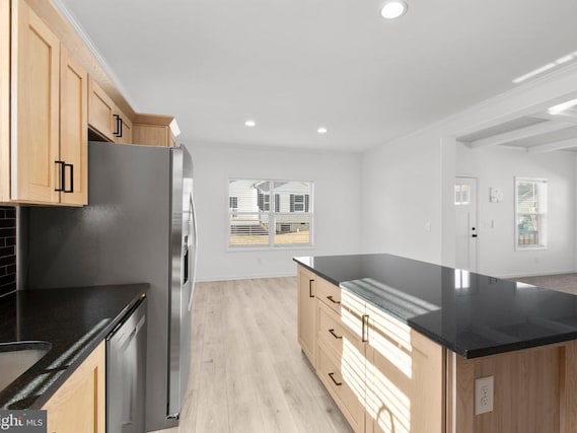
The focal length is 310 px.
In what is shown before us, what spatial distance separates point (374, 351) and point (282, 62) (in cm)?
240

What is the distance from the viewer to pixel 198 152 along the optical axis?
19.3ft

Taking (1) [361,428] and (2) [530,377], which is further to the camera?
(1) [361,428]

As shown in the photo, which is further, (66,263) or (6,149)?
(66,263)

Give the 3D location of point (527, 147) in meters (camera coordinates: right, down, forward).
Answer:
(4.93, -1.42, 6.09)

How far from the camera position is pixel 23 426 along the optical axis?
0.78 metres

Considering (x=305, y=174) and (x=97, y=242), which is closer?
(x=97, y=242)

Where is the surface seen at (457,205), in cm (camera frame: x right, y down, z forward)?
(330, -22, 581)

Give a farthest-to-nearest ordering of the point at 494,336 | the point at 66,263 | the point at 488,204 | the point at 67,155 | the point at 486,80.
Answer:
the point at 488,204 → the point at 486,80 → the point at 66,263 → the point at 67,155 → the point at 494,336

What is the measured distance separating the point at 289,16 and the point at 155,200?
1517 millimetres

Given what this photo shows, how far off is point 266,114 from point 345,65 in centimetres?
162

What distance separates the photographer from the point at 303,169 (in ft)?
21.1

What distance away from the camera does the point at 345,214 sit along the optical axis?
6698mm

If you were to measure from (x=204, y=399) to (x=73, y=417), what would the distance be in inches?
53.4

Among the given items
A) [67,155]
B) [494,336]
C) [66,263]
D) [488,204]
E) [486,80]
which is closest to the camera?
[494,336]

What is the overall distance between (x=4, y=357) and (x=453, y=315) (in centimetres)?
169

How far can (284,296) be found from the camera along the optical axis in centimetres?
480

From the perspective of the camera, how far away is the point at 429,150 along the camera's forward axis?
456 cm

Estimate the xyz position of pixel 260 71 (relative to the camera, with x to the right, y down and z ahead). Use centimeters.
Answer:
(-26, -136, 288)

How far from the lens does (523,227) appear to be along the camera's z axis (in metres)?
6.22

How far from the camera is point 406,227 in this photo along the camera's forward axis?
16.8 feet

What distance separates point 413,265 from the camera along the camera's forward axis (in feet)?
7.79

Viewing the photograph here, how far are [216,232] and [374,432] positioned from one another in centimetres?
490
